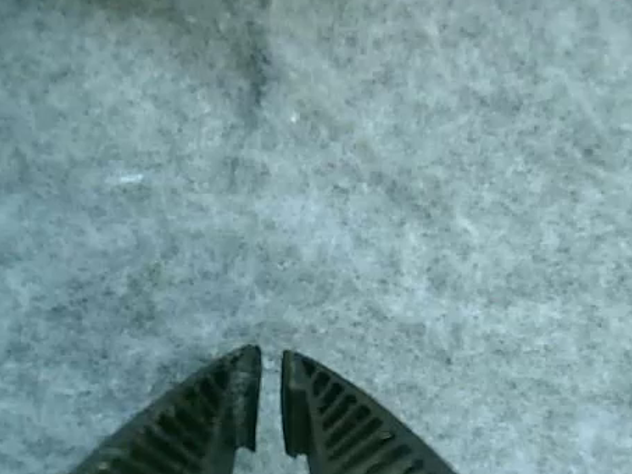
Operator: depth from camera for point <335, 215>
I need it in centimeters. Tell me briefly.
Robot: Point <335, 215> lies at roughly 13.8 centimeters from the camera.
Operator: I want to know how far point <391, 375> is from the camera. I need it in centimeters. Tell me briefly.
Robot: The z-distance from the camera to point <391, 375> is 13.4 centimeters.
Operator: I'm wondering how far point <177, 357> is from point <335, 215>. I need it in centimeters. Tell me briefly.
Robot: Point <177, 357> lies at a distance from point <335, 215> of about 4.5 centimeters.
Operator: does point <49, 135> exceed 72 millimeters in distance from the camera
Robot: yes
